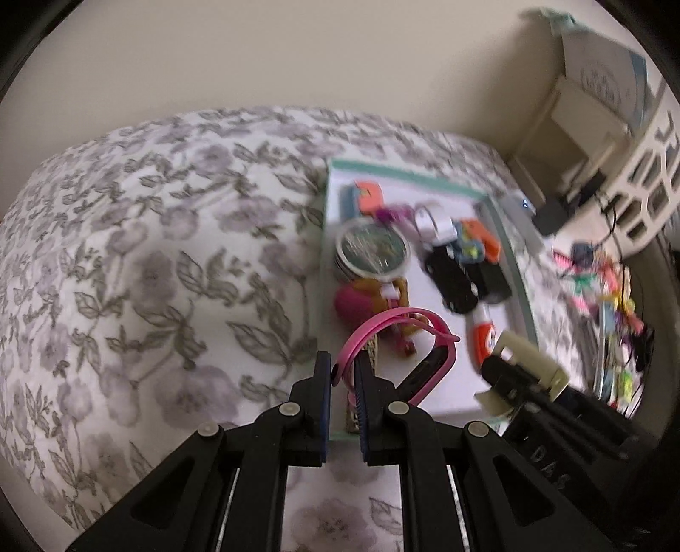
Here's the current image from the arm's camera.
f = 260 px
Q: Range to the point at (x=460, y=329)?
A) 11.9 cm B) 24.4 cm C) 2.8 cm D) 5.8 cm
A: B)
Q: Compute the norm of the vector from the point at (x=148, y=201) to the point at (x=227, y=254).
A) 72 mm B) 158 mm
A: B)
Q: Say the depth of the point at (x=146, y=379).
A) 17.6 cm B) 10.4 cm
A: A)
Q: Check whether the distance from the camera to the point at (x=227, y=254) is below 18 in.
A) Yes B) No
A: A)
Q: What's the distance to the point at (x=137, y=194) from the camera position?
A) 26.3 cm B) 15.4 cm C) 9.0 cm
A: A)
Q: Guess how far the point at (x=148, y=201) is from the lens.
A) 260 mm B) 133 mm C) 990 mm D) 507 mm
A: A)
